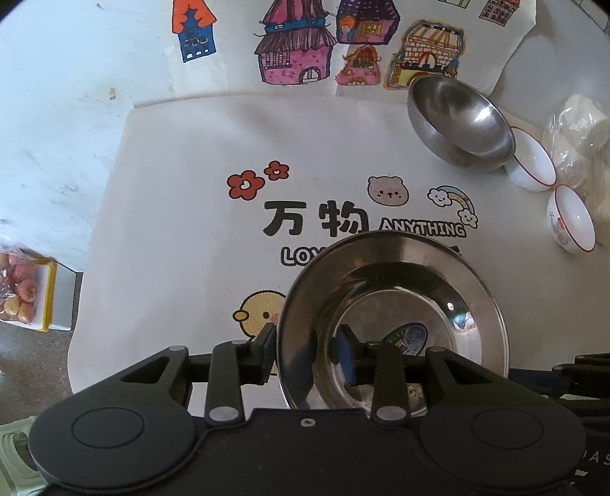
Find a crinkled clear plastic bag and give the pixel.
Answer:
(579, 129)

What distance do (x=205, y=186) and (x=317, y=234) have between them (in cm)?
10.8

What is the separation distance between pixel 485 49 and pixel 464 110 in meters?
0.086

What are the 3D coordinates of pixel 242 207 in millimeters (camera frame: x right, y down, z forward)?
(-54, -45, 230)

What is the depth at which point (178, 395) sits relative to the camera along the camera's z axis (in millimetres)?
70

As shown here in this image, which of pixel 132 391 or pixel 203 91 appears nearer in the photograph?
pixel 132 391

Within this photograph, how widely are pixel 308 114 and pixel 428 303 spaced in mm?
221

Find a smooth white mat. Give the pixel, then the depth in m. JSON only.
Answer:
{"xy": [171, 228], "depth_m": 0.219}

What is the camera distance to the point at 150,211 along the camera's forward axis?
0.223 m

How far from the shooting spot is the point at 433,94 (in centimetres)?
24.3

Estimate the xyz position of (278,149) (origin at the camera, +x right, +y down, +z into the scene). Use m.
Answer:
(-0.027, -0.105, 0.253)

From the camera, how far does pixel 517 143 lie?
0.883 ft

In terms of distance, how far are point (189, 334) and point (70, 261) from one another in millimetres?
858

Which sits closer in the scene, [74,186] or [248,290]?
[248,290]

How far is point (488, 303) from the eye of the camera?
160 millimetres

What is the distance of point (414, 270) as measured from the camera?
0.173 m

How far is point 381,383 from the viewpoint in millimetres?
72

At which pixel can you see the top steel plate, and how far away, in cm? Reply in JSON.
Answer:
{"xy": [400, 305], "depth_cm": 17.6}

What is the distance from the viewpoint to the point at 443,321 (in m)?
0.173

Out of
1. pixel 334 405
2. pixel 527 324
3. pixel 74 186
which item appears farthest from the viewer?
pixel 74 186
